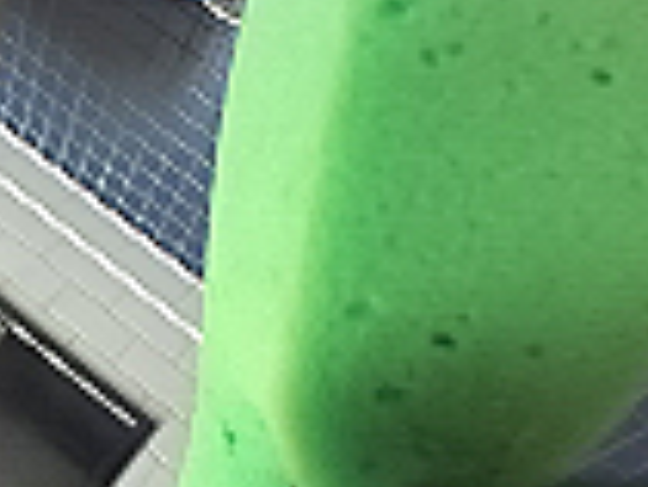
Prompt: how far is the spot at pixel [46, 212] from the spot at pixel [64, 274] in real life
a) 1.2 inches b) 2.7 inches c) 0.6 inches d) 5.8 inches
Response: d

Prompt: Depth of the spot at pixel [33, 237] from the viewer?
a) 19.0 inches b) 78.1 inches c) 38.5 inches
Response: c

Prompt: Guess how far the spot at pixel [151, 212] is from the lens.
a) 18.9 inches b) 41.6 inches
Response: b

Prompt: Please give distance of the spot at pixel [151, 212] from the spot at pixel [15, 3].
a) 40.0 inches b) 3.9 inches c) 18.3 inches d) 8.4 inches
Response: c

Prompt: How far away from the viewer does the spot at pixel [64, 274] sit?
a) 37.9 inches b) 18.4 inches c) 9.0 inches
Response: a

Prompt: What's the depth of the spot at pixel [21, 280] in this frame?
a) 68.0 inches b) 36.1 inches
Response: b

